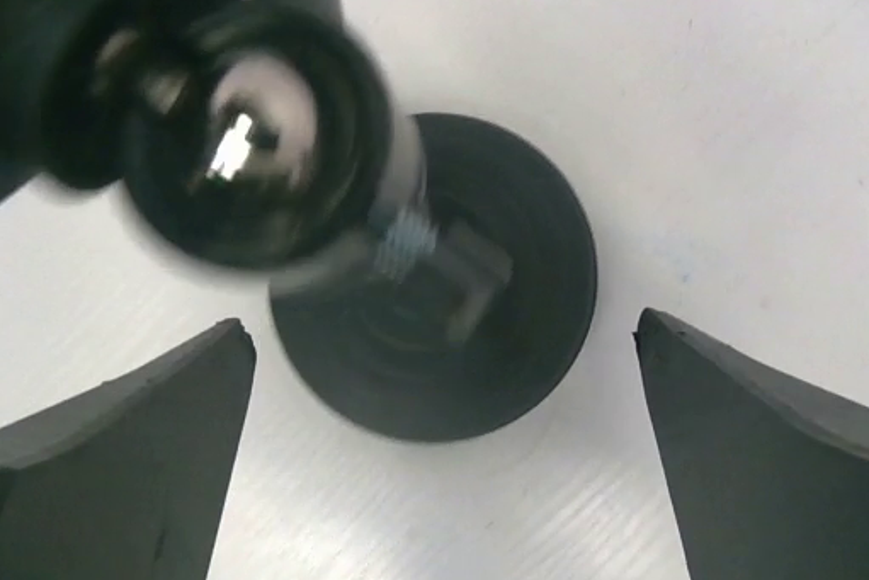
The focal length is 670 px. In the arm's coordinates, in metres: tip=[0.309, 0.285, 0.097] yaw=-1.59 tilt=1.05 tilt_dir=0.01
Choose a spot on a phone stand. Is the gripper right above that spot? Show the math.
Phone stand: at (500, 262)
Going straight down, the gripper lands at: (461, 340)
Gap right in the picture: about 0.014 m
Gap up in the picture: about 0.025 m
Picture right, in the arm's axes = (cos(yaw), sin(yaw)) = (cos(-1.59), sin(-1.59)) = (-0.019, -1.000)
Picture up, in the arm's axes = (-sin(yaw), cos(yaw)) = (1.000, -0.019)
Move = gap right * picture right + gap up * picture up = 0.014 * (-0.019, -1.000) + 0.025 * (1.000, -0.019) = (0.025, -0.014) m
Target = tip + move = (0.309, 0.285) + (0.025, -0.014) = (0.334, 0.271) m
Length of the move = sqrt(0.025^2 + (-0.014)^2) = 0.029 m
Lined up (within 0.02 m)? 0.029 >= 0.02, so no
